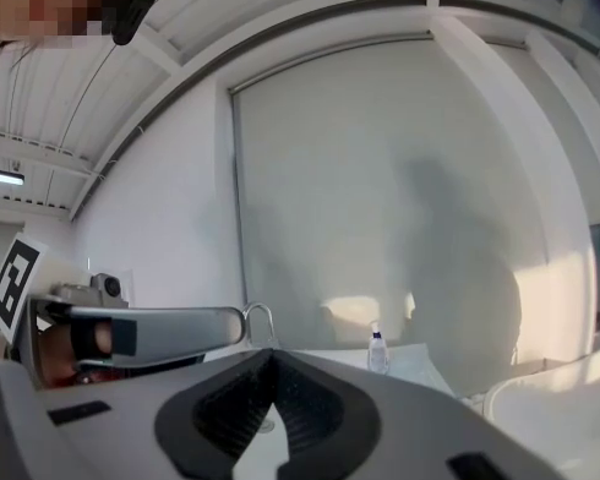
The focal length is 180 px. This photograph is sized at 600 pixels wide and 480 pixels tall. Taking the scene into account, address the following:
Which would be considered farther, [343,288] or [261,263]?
[261,263]

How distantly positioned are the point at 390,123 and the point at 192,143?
104.0 centimetres

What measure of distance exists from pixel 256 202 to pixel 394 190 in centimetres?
62.7

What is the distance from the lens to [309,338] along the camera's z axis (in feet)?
2.362

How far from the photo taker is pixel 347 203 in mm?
770

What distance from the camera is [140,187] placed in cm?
107.5

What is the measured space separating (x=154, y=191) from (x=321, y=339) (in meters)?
1.301

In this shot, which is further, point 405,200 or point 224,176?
point 224,176

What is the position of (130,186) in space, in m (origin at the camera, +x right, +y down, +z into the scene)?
(-1.357, -0.479, 1.145)

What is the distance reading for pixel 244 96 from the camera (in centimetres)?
107.1

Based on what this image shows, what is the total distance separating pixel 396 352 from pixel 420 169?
706 millimetres

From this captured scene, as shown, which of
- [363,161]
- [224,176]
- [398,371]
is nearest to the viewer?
[398,371]

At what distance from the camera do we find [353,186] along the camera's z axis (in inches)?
30.46

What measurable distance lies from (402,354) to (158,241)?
1273 mm

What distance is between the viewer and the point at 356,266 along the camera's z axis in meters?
0.719

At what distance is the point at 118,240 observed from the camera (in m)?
1.116

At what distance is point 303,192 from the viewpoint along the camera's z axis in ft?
2.738

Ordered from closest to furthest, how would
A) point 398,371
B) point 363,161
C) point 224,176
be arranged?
point 398,371 < point 363,161 < point 224,176

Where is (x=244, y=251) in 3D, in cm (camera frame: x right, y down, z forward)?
(-27.3, 5.4, 87.8)

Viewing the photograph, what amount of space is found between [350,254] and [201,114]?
117.9cm

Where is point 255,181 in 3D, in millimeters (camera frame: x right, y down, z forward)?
(-225, -302, 921)

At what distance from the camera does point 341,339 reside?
68.4 centimetres

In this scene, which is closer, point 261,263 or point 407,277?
point 407,277
